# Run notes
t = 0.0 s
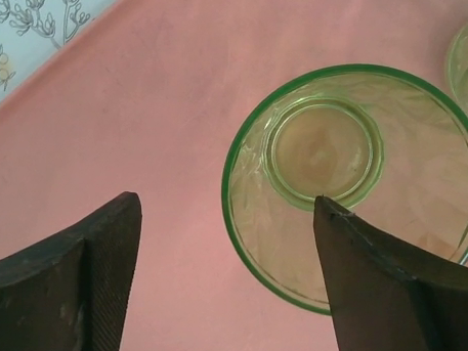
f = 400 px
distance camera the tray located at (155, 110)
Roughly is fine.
It's roughly 22 centimeters from the lens.
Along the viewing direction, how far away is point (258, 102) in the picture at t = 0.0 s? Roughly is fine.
Depth: 22 centimeters.
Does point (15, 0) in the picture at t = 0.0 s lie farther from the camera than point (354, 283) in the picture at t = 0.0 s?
yes
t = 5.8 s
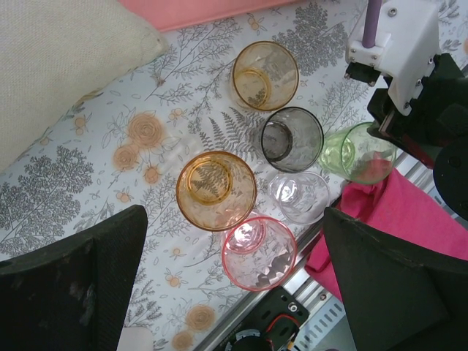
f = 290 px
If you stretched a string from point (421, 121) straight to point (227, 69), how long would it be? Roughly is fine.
Somewhere around 23 centimeters.
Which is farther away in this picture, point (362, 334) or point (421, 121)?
Point (421, 121) is further.
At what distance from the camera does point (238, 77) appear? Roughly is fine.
Maybe 37 centimeters.
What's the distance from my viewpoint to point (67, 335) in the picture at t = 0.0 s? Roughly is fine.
Roughly 8 centimeters.
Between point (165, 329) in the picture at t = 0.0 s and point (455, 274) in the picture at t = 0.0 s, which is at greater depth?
Point (165, 329) in the picture at t = 0.0 s, I'd say.
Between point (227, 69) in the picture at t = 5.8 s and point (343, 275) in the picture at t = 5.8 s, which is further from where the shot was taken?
That would be point (227, 69) in the picture at t = 5.8 s.
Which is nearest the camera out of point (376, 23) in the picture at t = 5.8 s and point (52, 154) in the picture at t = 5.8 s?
The closer one is point (376, 23) in the picture at t = 5.8 s.
